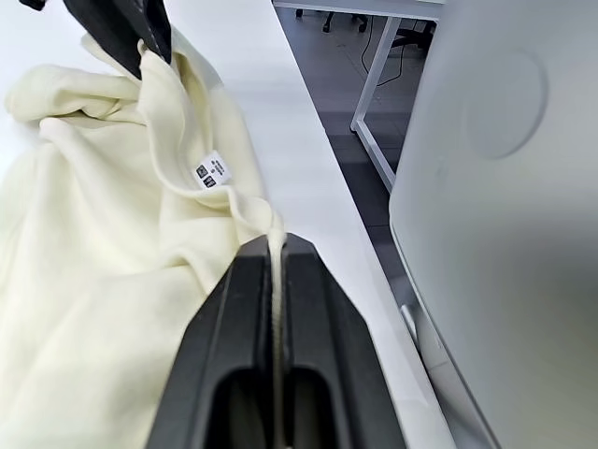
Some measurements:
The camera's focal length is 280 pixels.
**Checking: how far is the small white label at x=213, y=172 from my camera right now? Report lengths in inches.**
About 5.2 inches.

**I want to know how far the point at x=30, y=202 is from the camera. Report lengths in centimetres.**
About 12.8 centimetres.

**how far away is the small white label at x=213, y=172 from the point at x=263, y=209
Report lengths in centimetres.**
About 3.5 centimetres.

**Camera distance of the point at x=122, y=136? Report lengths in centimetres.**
About 16.3 centimetres.

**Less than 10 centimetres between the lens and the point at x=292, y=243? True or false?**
True.

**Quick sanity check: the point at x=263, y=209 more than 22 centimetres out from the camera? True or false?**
False.

